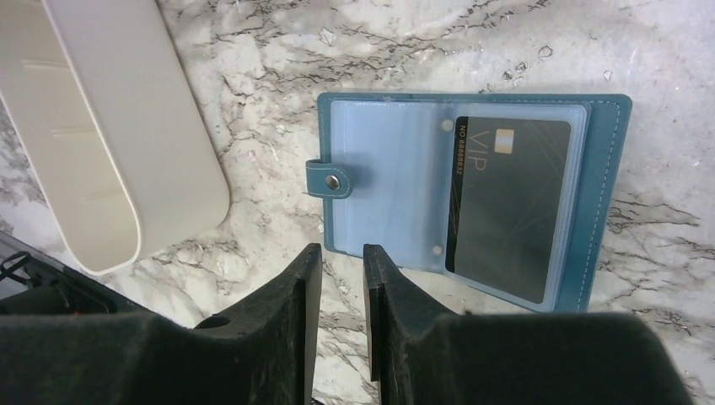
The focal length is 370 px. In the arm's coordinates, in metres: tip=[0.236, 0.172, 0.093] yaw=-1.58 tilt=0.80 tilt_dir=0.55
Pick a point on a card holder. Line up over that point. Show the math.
Card holder: at (380, 175)
Spot straight below the gripper: (406, 211)
Gap right in the image: about -0.015 m
Gap up in the image: about 0.020 m
Image right, in the arm's axes = (cos(yaw), sin(yaw)) = (cos(-1.58), sin(-1.58)) = (-0.009, -1.000)
Image up, in the arm's axes = (-sin(yaw), cos(yaw)) = (1.000, -0.009)
Move = gap right * image right + gap up * image up = -0.015 * (-0.009, -1.000) + 0.020 * (1.000, -0.009) = (0.020, 0.015) m
Target = tip + move = (0.236, 0.172) + (0.020, 0.015) = (0.256, 0.187) m
Length of the move = sqrt(0.020^2 + 0.015^2) = 0.025 m
Already lined up (within 0.02 m)? 0.025 >= 0.02, so no
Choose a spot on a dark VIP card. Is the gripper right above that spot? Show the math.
Dark VIP card: at (510, 151)
Spot straight below the gripper: (406, 211)
Gap right in the image: about 0.055 m
Gap up in the image: about 0.037 m
Image right, in the arm's axes = (cos(yaw), sin(yaw)) = (cos(-1.58), sin(-1.58)) = (-0.009, -1.000)
Image up, in the arm's axes = (-sin(yaw), cos(yaw)) = (1.000, -0.009)
Move = gap right * image right + gap up * image up = 0.055 * (-0.009, -1.000) + 0.037 * (1.000, -0.009) = (0.037, -0.055) m
Target = tip + move = (0.236, 0.172) + (0.037, -0.055) = (0.273, 0.117) m
Length of the move = sqrt(0.037^2 + (-0.055)^2) = 0.066 m
Lined up (within 0.02 m)? 0.066 >= 0.02, so no
